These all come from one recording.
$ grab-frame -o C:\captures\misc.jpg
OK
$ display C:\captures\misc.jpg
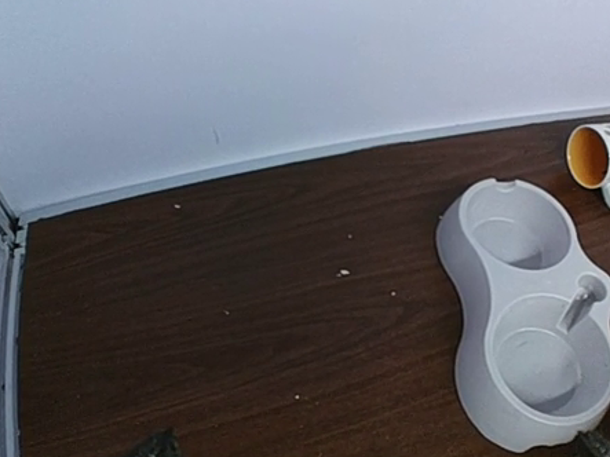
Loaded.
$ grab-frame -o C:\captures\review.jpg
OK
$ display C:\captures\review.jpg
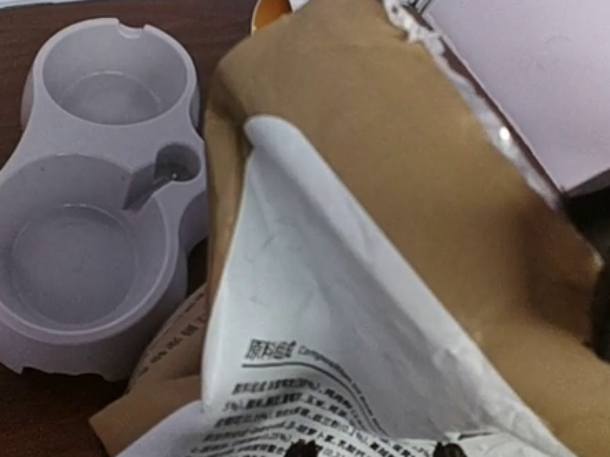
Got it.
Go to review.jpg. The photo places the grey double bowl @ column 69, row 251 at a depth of 11.8 inches.
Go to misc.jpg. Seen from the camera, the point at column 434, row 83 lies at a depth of 23.1 inches.
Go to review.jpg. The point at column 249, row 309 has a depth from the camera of 3.8 inches.
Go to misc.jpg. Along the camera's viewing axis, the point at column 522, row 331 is 16.0 inches out.
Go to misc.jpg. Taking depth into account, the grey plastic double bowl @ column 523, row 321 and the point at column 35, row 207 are 23.7 inches apart.
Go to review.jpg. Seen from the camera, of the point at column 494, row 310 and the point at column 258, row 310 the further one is the point at column 258, row 310.
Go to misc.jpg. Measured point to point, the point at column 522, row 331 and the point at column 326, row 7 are 15.6 inches apart.
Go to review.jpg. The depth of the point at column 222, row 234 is 3.7 inches.
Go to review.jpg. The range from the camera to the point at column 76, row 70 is 14.3 inches.
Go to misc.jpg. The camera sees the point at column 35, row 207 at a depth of 21.8 inches.
